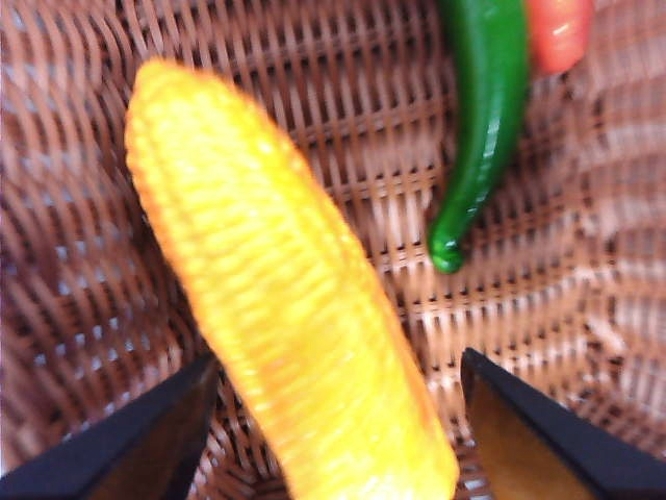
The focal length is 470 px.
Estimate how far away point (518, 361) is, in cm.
16.2
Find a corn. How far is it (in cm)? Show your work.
Position in the image: (292, 314)
Endpoints: (200, 330), (362, 248)
Size in the image = √((362 − 200)² + (330 − 248)²) = 182 px
Real size ≈ 4.6 cm
Distance from the camera = focal length × real size / size in the image = 470 × 4.6 / 182 = 11.9 cm
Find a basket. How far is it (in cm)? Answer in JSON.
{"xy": [313, 104], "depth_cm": 14.8}
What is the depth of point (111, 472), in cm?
7.6
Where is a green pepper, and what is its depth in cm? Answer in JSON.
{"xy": [479, 136], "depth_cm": 13.3}
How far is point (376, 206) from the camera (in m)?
0.153
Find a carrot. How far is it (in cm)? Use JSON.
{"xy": [557, 31], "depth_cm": 13.3}
